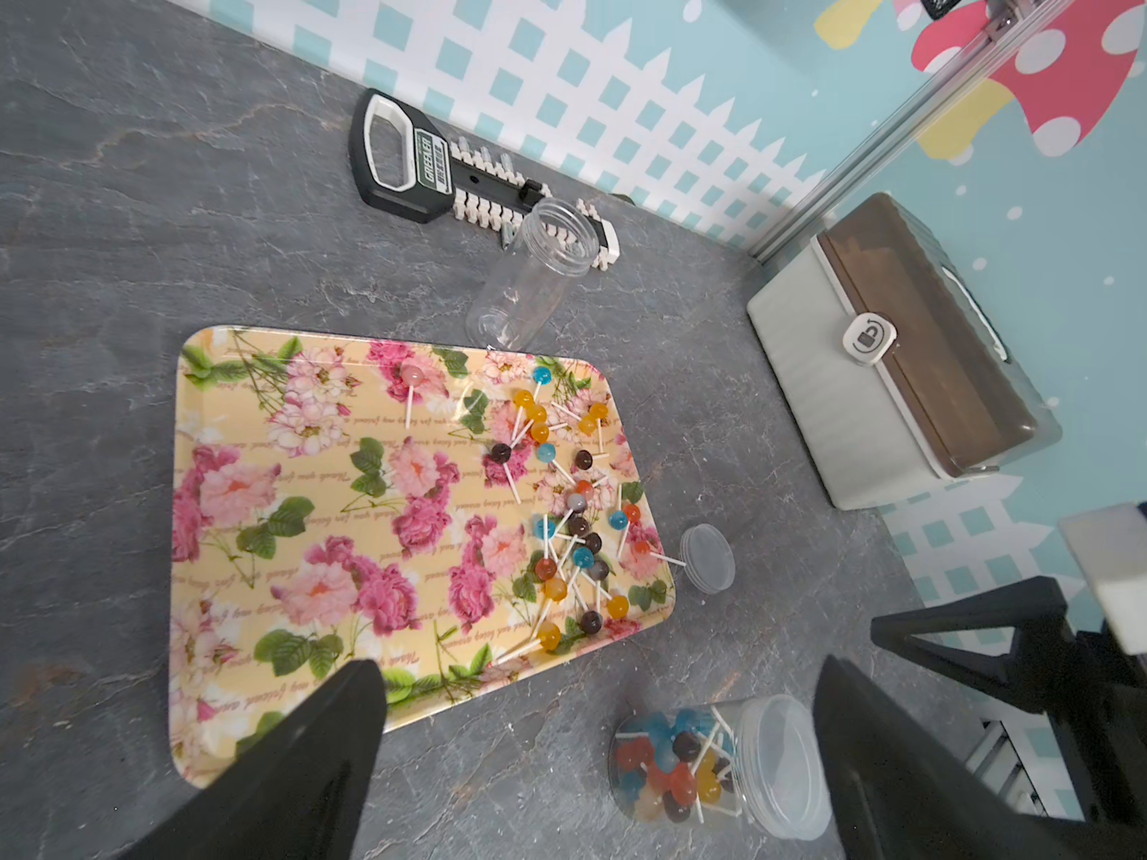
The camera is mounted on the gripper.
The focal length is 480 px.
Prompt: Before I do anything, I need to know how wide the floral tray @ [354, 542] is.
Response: 12 in.

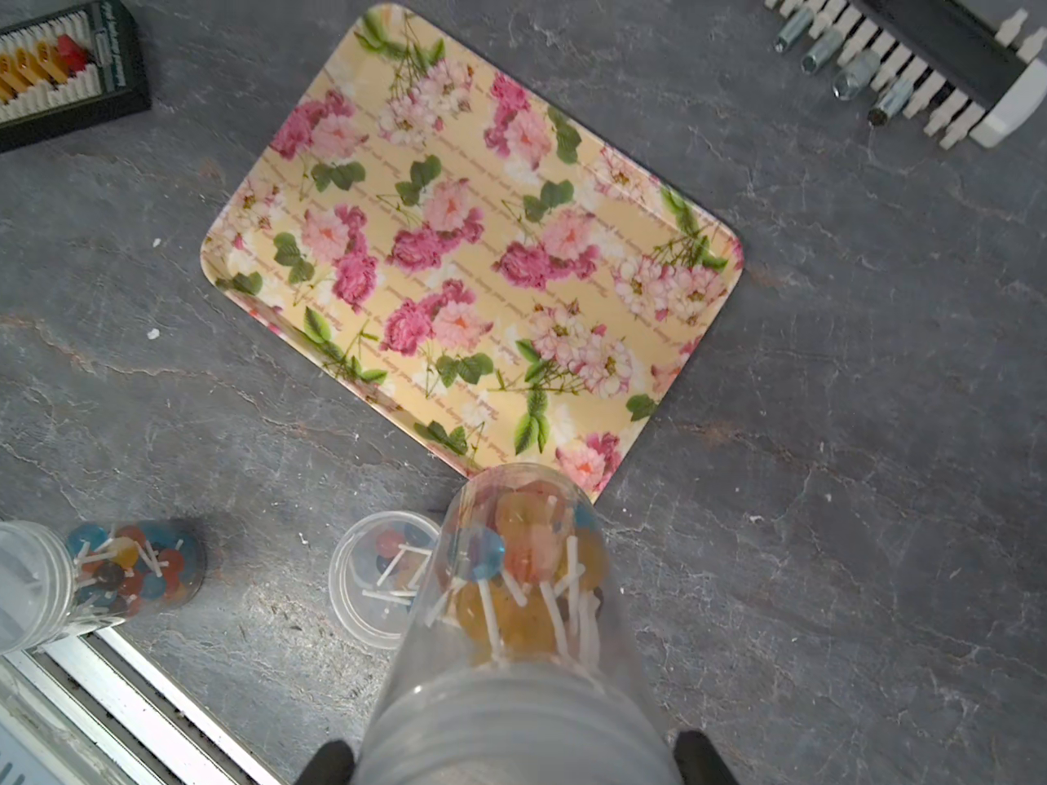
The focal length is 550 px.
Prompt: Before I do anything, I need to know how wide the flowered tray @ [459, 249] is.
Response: 12 in.

